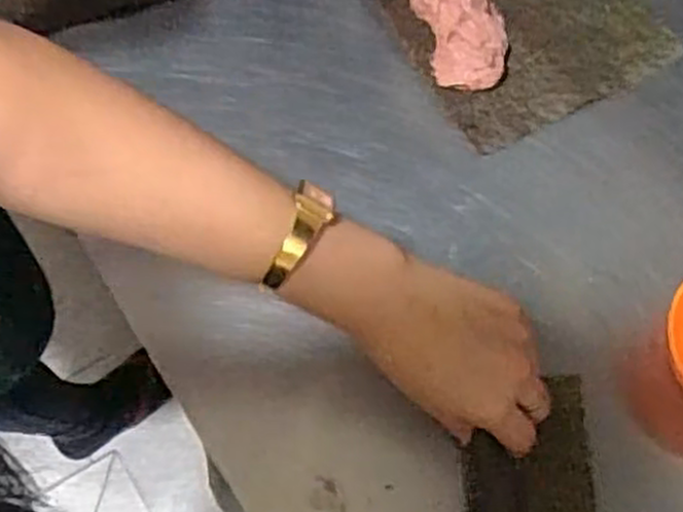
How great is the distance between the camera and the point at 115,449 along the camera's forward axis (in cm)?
127.8

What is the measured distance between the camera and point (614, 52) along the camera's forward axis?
1.952 feet

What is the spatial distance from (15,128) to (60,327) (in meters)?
1.01

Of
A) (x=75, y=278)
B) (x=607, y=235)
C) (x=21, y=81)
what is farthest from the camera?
(x=75, y=278)

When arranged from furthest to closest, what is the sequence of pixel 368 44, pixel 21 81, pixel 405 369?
pixel 368 44 > pixel 405 369 > pixel 21 81

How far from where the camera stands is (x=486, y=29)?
0.57 m

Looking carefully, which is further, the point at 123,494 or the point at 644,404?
the point at 123,494

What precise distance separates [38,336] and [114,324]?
46.4cm

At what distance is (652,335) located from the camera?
0.50 m

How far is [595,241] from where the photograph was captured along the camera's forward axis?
52.5 centimetres

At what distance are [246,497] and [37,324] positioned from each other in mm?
434

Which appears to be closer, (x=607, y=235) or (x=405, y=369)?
(x=405, y=369)

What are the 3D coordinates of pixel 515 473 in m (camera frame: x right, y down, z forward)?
(0.103, 0.127, 0.464)

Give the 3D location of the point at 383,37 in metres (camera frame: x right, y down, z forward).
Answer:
(0.032, -0.158, 0.597)

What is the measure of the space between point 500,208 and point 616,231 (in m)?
0.08

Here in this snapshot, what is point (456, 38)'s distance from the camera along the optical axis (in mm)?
574

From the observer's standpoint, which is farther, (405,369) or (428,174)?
(428,174)

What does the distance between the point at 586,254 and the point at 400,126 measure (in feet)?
0.51

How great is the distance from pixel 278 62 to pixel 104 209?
0.28 meters

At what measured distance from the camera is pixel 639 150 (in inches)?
21.90

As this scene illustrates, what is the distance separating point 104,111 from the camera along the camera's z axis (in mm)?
338

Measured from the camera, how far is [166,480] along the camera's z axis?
49.80 inches

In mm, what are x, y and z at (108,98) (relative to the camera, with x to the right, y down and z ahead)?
(-92, -63, 340)
